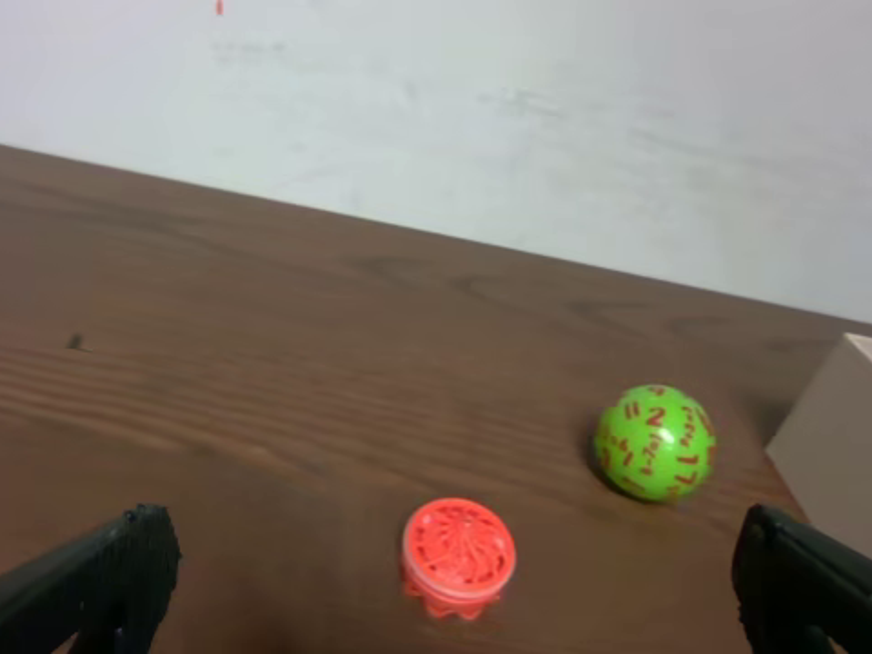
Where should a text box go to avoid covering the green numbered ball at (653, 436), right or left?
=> left
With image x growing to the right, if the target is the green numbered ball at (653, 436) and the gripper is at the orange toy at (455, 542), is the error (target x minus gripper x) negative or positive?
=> positive
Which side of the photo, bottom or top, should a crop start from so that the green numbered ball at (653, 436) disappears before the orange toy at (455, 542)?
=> top
